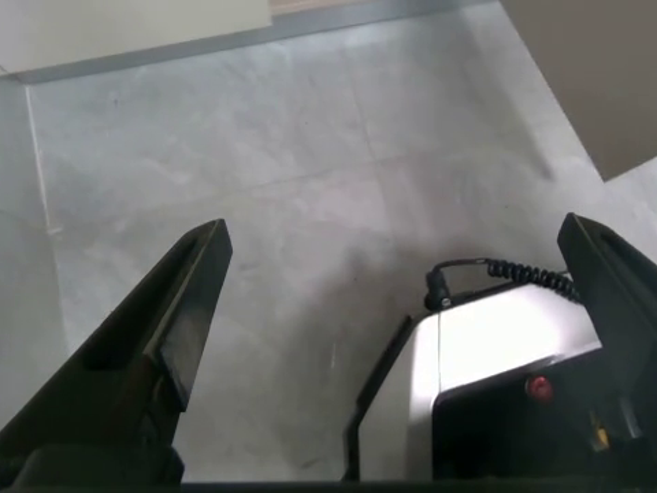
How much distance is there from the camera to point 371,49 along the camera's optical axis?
2.661ft

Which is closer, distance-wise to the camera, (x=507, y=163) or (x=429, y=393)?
(x=429, y=393)

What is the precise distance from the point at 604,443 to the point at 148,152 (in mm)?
763

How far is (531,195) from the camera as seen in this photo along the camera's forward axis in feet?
2.526

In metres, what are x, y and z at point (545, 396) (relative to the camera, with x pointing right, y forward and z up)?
(0.242, 0.474, -0.167)

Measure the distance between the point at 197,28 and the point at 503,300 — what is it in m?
0.563

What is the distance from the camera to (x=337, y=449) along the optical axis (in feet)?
2.277

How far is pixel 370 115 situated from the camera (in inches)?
31.10

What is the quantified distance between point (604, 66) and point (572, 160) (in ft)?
0.821

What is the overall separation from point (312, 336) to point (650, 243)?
632mm

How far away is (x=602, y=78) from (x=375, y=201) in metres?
0.378

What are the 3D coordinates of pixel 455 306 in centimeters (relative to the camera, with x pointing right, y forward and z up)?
(14.6, 50.2, -6.8)

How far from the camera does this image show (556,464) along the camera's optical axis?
445 millimetres

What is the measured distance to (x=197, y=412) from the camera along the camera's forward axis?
0.696m

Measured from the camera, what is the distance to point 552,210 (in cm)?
76.6

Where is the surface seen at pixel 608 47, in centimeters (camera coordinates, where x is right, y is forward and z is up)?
(36.2, 54.5, 25.8)

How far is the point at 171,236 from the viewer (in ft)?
2.411

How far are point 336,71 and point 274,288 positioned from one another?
0.400 metres

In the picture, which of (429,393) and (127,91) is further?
(127,91)

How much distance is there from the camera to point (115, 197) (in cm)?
74.4

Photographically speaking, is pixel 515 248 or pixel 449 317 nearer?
pixel 449 317
